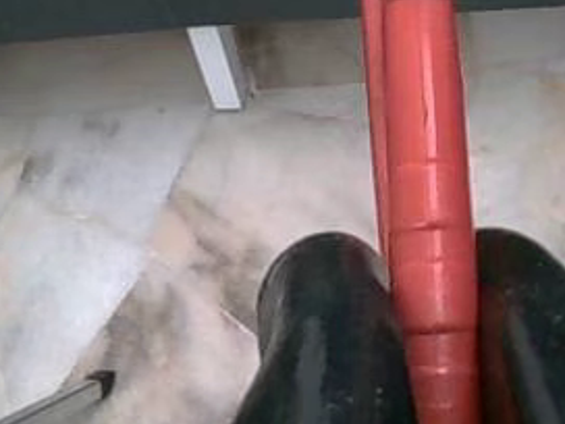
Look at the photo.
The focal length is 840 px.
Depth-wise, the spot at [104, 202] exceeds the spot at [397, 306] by 1014 millimeters.
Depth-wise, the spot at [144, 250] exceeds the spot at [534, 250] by 947 millimeters.
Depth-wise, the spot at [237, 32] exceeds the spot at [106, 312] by 230 millimeters.
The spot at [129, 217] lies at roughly 1066 millimeters from the camera.
